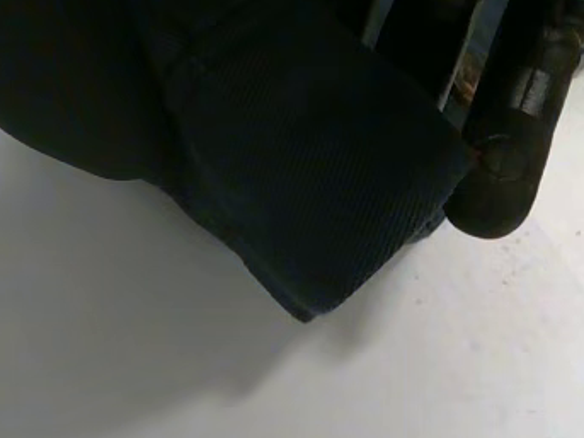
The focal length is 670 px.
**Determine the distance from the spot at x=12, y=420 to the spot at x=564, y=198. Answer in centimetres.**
18.2 cm

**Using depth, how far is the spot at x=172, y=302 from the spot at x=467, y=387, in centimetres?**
7.4 cm

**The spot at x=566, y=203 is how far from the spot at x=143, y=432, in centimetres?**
16.2 cm

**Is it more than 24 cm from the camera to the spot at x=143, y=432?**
no

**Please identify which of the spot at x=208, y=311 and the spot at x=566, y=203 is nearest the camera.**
the spot at x=208, y=311

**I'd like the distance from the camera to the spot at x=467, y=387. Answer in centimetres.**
16.0 cm

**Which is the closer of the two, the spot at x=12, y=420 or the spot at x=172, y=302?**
the spot at x=12, y=420

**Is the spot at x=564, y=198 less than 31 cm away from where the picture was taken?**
yes

